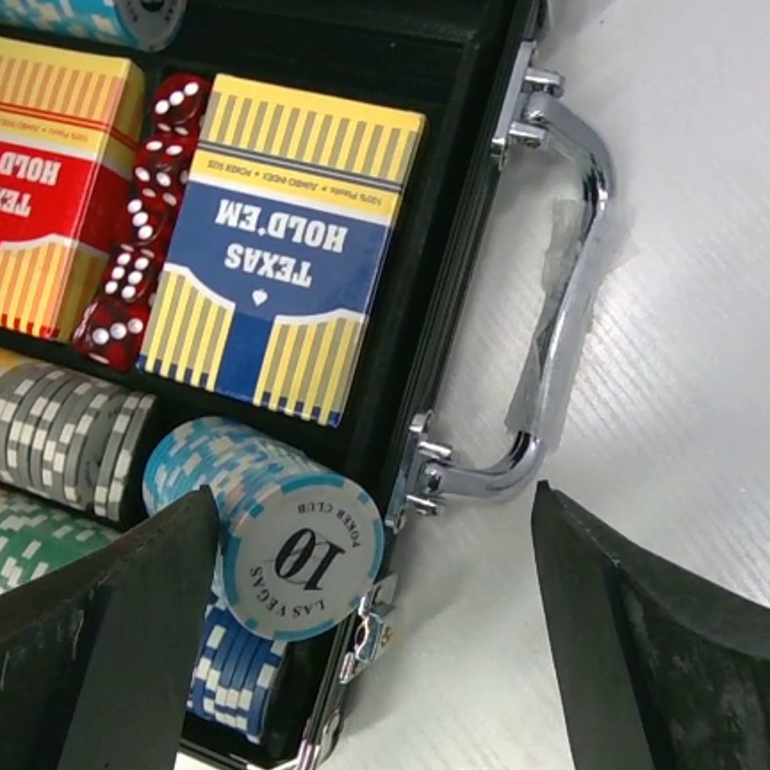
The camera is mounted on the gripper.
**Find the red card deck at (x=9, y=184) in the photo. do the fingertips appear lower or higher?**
lower

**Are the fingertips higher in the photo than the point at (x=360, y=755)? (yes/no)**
yes

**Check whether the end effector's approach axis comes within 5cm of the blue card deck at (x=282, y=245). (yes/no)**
yes

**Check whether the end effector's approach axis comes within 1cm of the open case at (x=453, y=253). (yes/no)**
no

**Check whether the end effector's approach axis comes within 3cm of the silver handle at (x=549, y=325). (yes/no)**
no

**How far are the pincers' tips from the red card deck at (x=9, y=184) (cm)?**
~16.9cm

